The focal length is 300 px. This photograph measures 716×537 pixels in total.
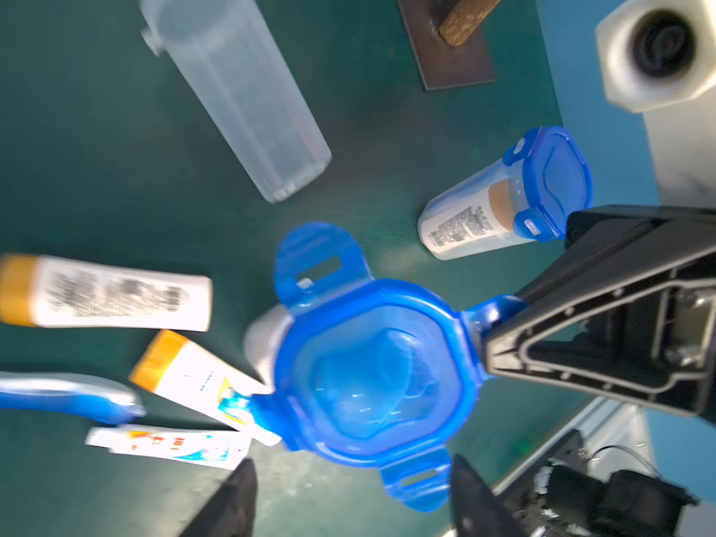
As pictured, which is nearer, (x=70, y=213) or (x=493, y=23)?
(x=70, y=213)

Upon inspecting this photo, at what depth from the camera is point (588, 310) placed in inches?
4.13

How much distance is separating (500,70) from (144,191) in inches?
19.30

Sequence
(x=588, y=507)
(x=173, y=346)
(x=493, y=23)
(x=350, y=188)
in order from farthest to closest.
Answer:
1. (x=493, y=23)
2. (x=588, y=507)
3. (x=350, y=188)
4. (x=173, y=346)

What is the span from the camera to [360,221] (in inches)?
12.80

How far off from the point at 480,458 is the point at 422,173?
1.116 feet

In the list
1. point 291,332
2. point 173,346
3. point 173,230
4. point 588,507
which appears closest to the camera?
point 291,332

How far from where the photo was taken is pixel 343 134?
1.073 ft

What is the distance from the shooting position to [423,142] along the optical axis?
37.9cm

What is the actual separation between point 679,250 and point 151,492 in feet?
1.07

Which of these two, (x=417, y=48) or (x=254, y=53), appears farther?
(x=417, y=48)

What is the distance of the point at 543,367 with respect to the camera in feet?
0.37

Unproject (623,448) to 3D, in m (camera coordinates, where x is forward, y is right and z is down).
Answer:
(0.513, 0.464, 0.293)

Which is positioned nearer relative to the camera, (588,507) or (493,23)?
(588,507)

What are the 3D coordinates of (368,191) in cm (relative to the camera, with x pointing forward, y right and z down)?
(33.5, 1.1, -7.7)

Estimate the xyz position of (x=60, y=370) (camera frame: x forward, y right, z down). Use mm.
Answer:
(199, -206, 66)

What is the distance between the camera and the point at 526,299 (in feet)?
0.38

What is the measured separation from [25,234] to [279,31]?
0.870ft

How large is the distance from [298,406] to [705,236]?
14.3 centimetres

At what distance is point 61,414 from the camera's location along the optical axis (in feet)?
0.64

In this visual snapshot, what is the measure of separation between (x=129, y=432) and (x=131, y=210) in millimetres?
153

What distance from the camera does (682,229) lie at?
10.5 cm

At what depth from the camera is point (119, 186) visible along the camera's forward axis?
0.753ft
